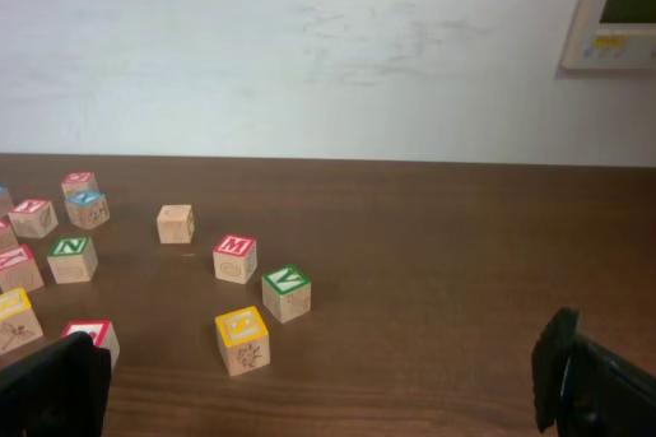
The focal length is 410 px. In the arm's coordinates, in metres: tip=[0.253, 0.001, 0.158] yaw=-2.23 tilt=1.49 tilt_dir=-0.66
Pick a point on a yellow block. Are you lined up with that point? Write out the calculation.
Yellow block: at (4, 305)
Going straight down, the gripper lands: below the picture
Error right in the picture ≈ -0.224 m
Error up in the picture ≈ 0.167 m
Picture right, in the arm's axes = (cos(yaw), sin(yaw)) = (cos(-2.23), sin(-2.23)) = (-0.612, -0.790)
Picture up, in the arm's axes = (-sin(yaw), cos(yaw)) = (0.790, -0.612)
Move = error right × picture right + error up × picture up = -0.224 × (-0.612, -0.790) + 0.167 × (0.790, -0.612) = (0.269, 0.075) m
Goal = tip + move = (0.253, 0.001) + (0.269, 0.075) = (0.522, 0.076) m
Distance to move = √(0.269² + 0.075²) = 0.279 m
Lined up (within 0.02 m)? 0.279 ≥ 0.02, so no
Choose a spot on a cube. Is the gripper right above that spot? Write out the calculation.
Cube: at (71, 256)
Going straight down, the gripper lands: below the picture
Error right in the picture ≈ -0.205 m
Error up in the picture ≈ 0.232 m
Picture right, in the arm's axes = (cos(yaw), sin(yaw)) = (cos(-2.23), sin(-2.23)) = (-0.612, -0.790)
Picture up, in the arm's axes = (-sin(yaw), cos(yaw)) = (0.790, -0.612)
Move = error right × picture right + error up × picture up = -0.205 × (-0.612, -0.790) + 0.232 × (0.790, -0.612) = (0.309, 0.020) m
Goal = tip + move = (0.253, 0.001) + (0.309, 0.020) = (0.562, 0.021) m
Distance to move = √(0.309² + 0.020²) = 0.310 m
Lined up (within 0.02 m)? 0.310 ≥ 0.02, so no
